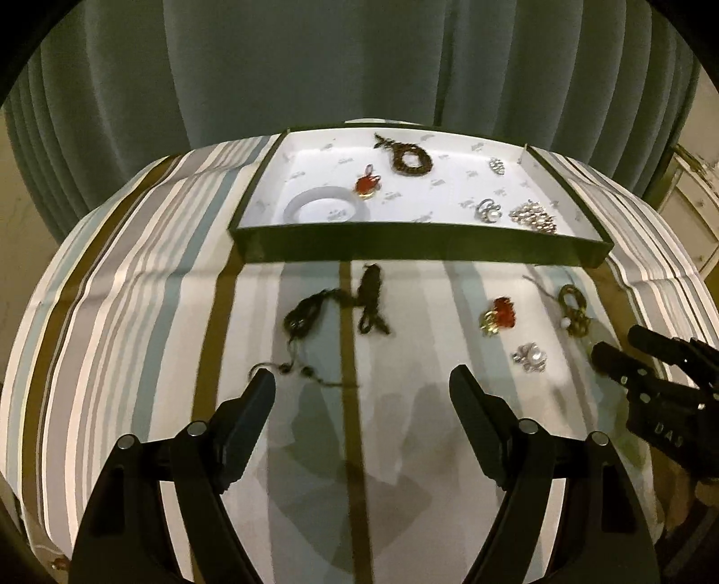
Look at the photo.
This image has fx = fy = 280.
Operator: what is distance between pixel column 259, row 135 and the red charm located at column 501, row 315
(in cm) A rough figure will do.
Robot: 71 cm
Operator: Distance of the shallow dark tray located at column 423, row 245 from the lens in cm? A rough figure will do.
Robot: 18 cm
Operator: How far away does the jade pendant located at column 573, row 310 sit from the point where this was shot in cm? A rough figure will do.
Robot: 16 cm
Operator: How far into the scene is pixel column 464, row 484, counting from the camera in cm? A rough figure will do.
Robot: 11 cm
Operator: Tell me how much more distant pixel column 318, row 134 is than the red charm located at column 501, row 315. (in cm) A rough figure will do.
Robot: 14 cm
